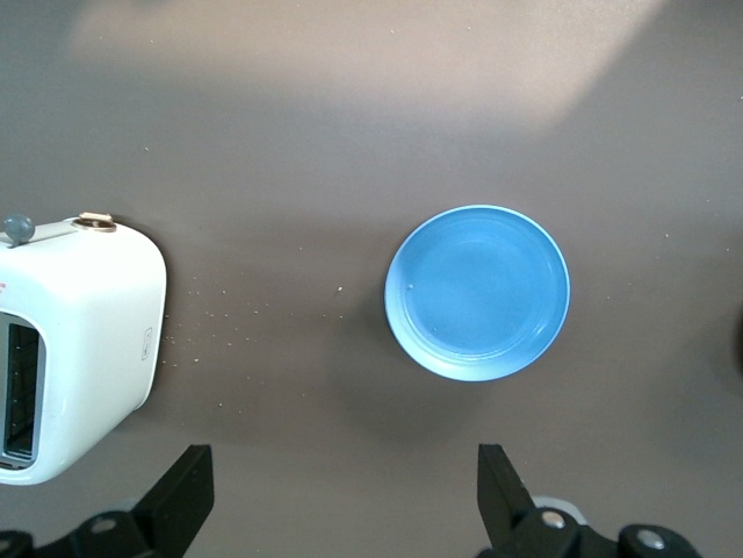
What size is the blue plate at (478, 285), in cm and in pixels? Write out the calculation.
Actual size: about 19.7 cm
Edges: (386, 293), (569, 293)
Size in the image = 569 - 386 = 183 px
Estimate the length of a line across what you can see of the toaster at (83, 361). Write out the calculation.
Actual size: about 23.6 cm
Edges: (83, 214), (83, 453)
Size in the image = 453 - 214 = 239 px
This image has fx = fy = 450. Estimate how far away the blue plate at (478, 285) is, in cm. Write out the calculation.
Depth = focal length * actual size / size in the image = 450 * 19.7 / 183 = 48.4 cm
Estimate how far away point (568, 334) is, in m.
0.522
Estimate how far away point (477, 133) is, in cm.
47.1
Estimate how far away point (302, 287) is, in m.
0.518
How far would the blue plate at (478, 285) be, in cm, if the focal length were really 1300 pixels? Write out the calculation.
Depth = focal length * actual size / size in the image = 1300 * 19.7 / 183 = 139.9 cm
